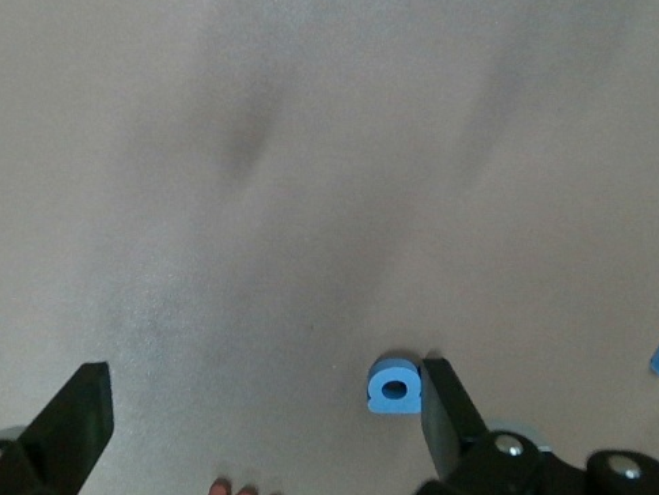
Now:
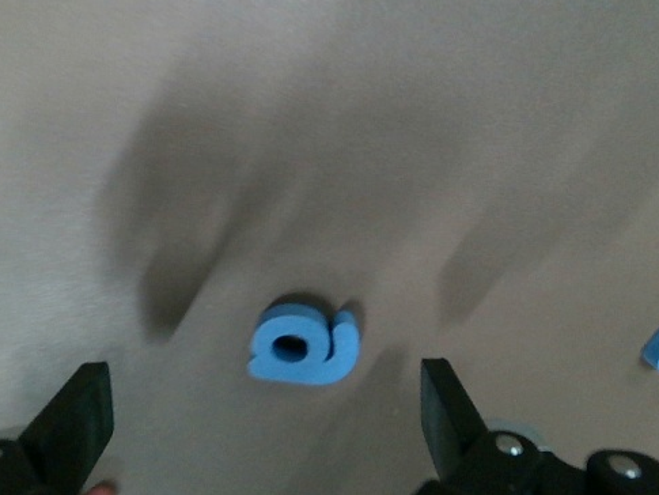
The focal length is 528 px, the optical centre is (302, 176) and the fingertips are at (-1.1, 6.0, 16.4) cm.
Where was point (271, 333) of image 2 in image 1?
[380, 381]
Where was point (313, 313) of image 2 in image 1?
[407, 364]
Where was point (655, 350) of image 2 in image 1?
[658, 361]
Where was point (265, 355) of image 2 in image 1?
[378, 396]
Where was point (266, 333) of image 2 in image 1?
[377, 381]
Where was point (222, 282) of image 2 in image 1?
[340, 349]
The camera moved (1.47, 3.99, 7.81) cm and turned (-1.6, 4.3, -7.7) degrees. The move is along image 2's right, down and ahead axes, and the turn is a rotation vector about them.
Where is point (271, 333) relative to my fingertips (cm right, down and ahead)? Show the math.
In image 1: (380, 381)
Lens distortion: small
Corrected for the turn = (380, 381) rotated by (1.6, -4.3, 7.7) degrees = (313, 369)
Parallax in x = 313 - 271 = 42 px
Pixels from centre = 313 - 302 = 11 px
Depth = (focal length × move right - pixels from centre × move ahead) / parallax = (528 × 1.47 - 11 × 7.81) / 42 = (776.16 - 85.91) / 42 = 690.25 / 42 = 16.4 cm
Right of the camera = (x - centre x) × depth / focal length = (271 - 302) × 16.4 / 528 = -1.0 cm
Down from the camera = (y - centre y) × depth / focal length = (333 - 176) × 16.4 / 528 = 4.9 cm
Offset = (right, down, depth) - fingertips = (-1.0, 4.9, 16.4) - (-1.1, 6.0, 16.4) = (0.1, -1.1, 0.0) cm
Between the fingers? maybe
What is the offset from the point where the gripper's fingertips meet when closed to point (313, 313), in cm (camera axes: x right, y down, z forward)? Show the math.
In image 1: (407, 364)
Lens distortion: small
Corrected for the turn = (407, 364) rotated by (1.6, -4.3, 7.7) degrees = (341, 355)
Parallax in y = 355 - 313 = 42 px
Pixels from centre = 355 - 176 = 179 px
Depth = (focal length × move down - pixels from centre × move ahead) / parallax = (528 × 3.99 - 179 × 7.81) / 42 = (2106.72 - 1397.99) / 42 = 708.73 / 42 = 16.9 cm
Right of the camera = (x - centre x) × depth / focal length = (313 - 302) × 16.9 / 528 = 0.4 cm
Down from the camera = (y - centre y) × depth / focal length = (313 - 176) × 16.9 / 528 = 4.4 cm
Offset = (right, down, depth) - fingertips = (0.4, 4.4, 16.9) - (-1.1, 6.0, 16.4) = (1.5, -1.6, 0.5) cm
Between the fingers? maybe
